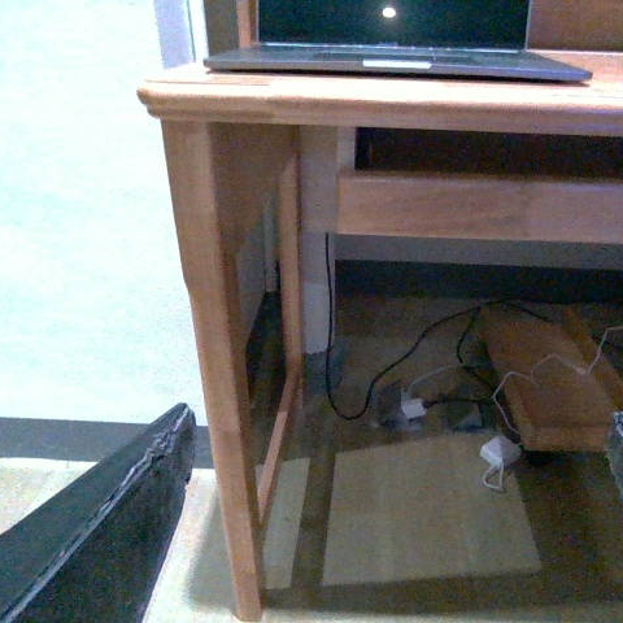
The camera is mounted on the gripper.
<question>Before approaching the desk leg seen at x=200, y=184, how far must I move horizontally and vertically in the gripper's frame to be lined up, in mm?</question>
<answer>126 mm to the left; 40 mm down.</answer>
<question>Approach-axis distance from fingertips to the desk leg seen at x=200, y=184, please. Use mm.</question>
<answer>About 319 mm.</answer>
